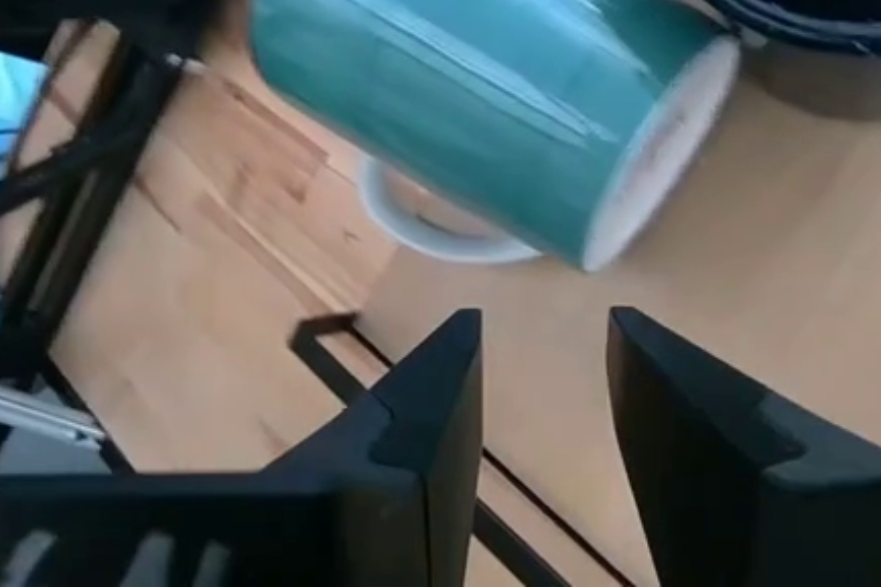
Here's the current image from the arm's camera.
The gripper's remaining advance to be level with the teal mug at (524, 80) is 5.5 centimeters.
